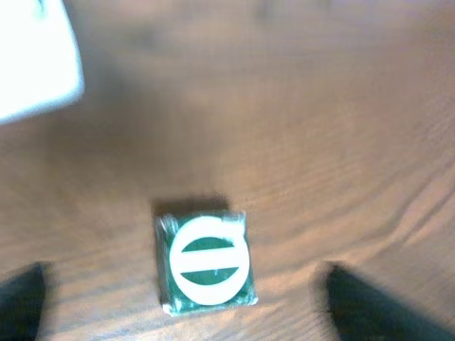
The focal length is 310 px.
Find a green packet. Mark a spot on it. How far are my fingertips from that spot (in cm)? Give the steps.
Where the fingertips would meet: pixel (180, 279), depth: about 9.5 cm
Green packet: pixel (205, 270), depth: about 20.5 cm
Forward = object depth - fingertip depth = 20.5 - 9.5 = 11.0 cm
Right of the fingertips: about 1.6 cm
Down from the fingertips: about 3.3 cm
Straight-line distance = sqrt(forward^2 + right^2 + down^2) = sqrt(11.0^2 + 1.6^2 + 3.3^2) = 11.6 cm
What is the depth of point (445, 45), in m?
0.387
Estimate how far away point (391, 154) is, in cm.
31.4
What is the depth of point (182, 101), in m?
0.265
